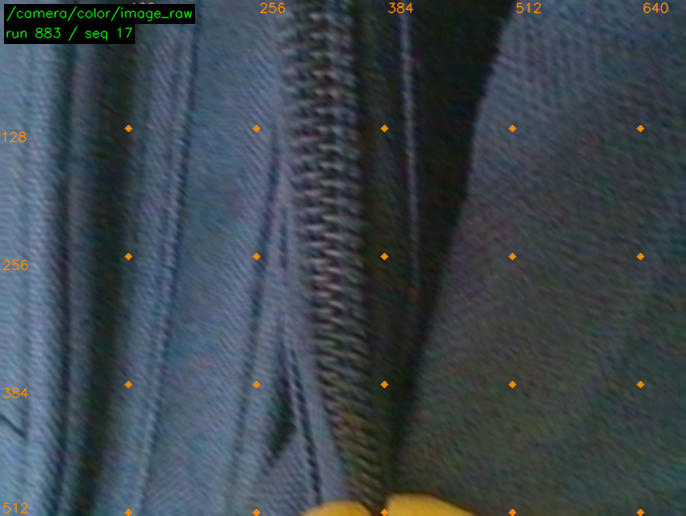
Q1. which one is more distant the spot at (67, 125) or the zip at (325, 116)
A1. Given the spot at (67, 125) and the zip at (325, 116), the farther one from the lens is the spot at (67, 125).

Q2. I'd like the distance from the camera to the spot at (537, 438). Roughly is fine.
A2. In camera coordinates, the spot at (537, 438) has a depth of 88mm.

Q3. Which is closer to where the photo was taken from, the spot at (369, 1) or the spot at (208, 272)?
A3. Of the two, the spot at (369, 1) and the spot at (208, 272), the one nearest the camera is the spot at (369, 1).

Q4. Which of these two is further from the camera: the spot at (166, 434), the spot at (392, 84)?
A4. Of the spot at (166, 434) and the spot at (392, 84), the one with the larger depth is the spot at (166, 434).

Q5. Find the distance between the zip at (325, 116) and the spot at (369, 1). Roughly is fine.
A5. A straight line from the zip at (325, 116) to the spot at (369, 1) would be 12mm long.

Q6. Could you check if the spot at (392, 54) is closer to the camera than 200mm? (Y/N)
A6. Y.

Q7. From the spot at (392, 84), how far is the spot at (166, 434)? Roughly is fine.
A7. As the crow flies, the spot at (392, 84) to the spot at (166, 434) is 64mm.

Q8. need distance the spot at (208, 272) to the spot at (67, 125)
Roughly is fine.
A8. Straight-line distance, the spot at (208, 272) to the spot at (67, 125): 27mm.

